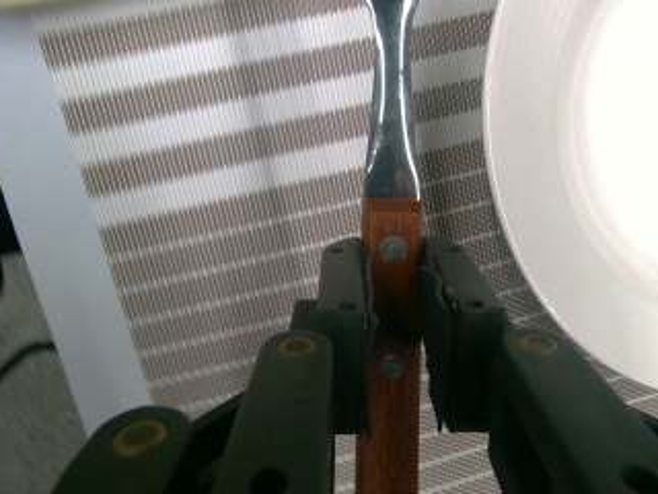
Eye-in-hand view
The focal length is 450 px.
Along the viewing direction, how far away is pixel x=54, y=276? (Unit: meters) roughly 0.170 meters
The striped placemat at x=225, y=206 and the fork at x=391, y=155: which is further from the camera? the striped placemat
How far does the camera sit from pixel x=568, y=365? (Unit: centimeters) roughly 6.3 centimeters
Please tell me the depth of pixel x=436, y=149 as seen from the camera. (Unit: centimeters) roughly 17.3 centimeters
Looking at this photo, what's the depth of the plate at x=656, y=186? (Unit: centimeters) roughly 17.5 centimeters
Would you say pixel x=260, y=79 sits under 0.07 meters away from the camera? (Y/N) N
